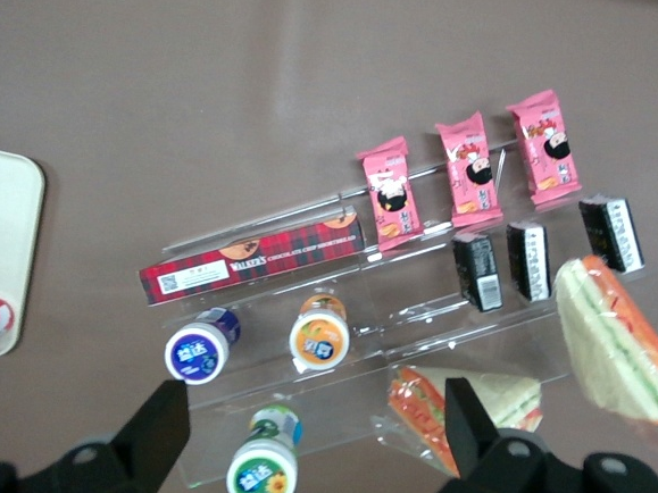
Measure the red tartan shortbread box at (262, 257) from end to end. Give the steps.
Physical size ~ 23.4 cm
Endpoints: (144, 290), (360, 230)
Apparent size = sqrt((360 - 144)**2 + (290 - 230)**2) = 224 px
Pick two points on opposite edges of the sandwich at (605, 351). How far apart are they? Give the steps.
Physical size ~ 8.2 cm
Endpoints: (575, 373), (647, 321)
Apparent size = sqrt((647 - 575)**2 + (373 - 321)**2) = 89 px
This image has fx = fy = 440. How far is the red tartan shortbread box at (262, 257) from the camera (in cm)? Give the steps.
Distance from the camera = focal length * physical size / apparent size = 440 * 23.4 / 224 = 46.0 cm
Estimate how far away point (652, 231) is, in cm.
57.1
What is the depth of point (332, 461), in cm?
59.0
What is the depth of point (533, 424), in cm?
41.0
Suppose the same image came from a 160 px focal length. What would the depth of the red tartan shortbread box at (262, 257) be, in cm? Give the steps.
Distance from the camera = focal length * physical size / apparent size = 160 * 23.4 / 224 = 16.7 cm
